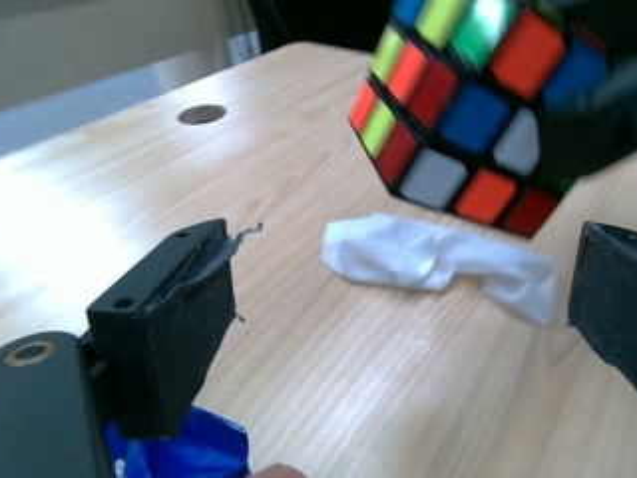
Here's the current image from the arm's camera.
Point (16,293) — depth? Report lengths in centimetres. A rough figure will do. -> 27 centimetres
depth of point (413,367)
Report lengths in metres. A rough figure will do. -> 0.21 metres
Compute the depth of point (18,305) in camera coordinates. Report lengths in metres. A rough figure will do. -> 0.27 metres
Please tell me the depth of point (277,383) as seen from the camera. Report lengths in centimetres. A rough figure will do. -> 21 centimetres
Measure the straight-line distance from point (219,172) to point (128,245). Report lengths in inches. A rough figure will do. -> 4 inches
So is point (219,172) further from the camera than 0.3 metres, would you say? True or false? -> true
